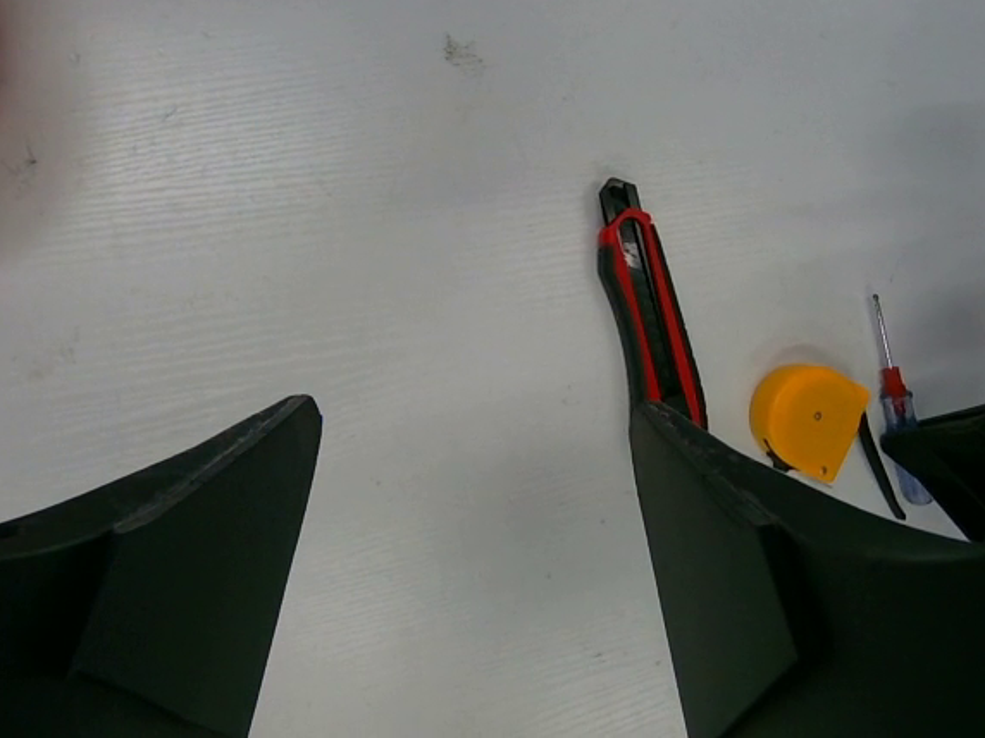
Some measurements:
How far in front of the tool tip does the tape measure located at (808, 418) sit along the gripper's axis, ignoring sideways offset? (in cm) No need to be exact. 11
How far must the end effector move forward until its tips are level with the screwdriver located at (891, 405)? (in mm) 130
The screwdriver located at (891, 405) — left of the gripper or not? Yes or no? no
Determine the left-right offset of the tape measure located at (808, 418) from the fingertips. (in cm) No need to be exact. right 17
